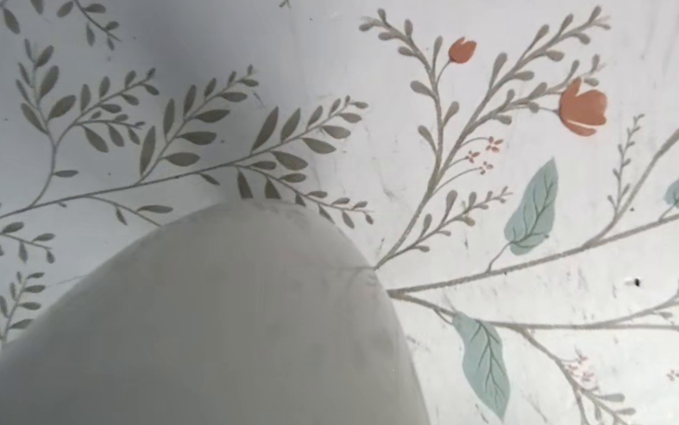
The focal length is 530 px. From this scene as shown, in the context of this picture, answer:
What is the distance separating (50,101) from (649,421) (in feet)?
0.74

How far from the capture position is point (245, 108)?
0.18 m

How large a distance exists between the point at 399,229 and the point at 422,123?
1.33 inches

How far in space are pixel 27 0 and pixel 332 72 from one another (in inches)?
3.78

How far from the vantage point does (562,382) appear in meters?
0.18

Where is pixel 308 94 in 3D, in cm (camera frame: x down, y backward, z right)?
(-3.6, -17.2, -0.9)

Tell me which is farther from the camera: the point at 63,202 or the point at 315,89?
the point at 63,202

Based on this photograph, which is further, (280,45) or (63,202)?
(63,202)

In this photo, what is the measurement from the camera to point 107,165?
0.620ft

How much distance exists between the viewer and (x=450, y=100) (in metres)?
0.17

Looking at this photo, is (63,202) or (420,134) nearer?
(420,134)

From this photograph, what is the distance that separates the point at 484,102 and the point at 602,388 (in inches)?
4.04

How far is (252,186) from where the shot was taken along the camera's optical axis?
18.2 cm

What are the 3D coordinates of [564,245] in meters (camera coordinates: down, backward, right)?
(0.010, -0.168, 0.076)

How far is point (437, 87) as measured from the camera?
0.16 m

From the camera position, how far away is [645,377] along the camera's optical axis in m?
0.17

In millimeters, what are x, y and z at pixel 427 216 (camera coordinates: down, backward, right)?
(1, -174, 30)

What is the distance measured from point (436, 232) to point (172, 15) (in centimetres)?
10.5

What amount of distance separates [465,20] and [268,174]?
0.258ft

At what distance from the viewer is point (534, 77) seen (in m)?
0.16

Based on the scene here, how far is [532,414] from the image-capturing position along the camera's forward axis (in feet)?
0.60
